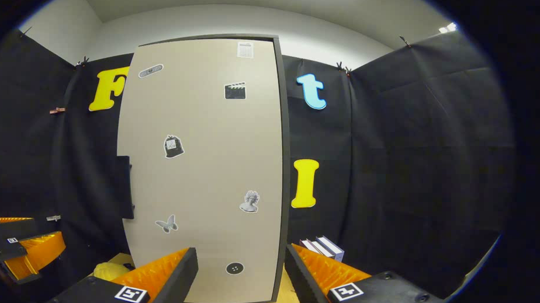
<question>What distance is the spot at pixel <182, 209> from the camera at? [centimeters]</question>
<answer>11.6 centimeters</answer>
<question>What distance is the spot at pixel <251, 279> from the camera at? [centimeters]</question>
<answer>12.1 centimeters</answer>
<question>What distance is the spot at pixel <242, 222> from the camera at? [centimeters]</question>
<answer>12.5 centimeters</answer>
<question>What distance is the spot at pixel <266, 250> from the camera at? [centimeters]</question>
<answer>12.6 centimeters</answer>
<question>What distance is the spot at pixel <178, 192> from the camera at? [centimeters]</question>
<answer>11.7 centimeters</answer>
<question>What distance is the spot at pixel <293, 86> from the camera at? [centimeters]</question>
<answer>38.2 centimeters</answer>
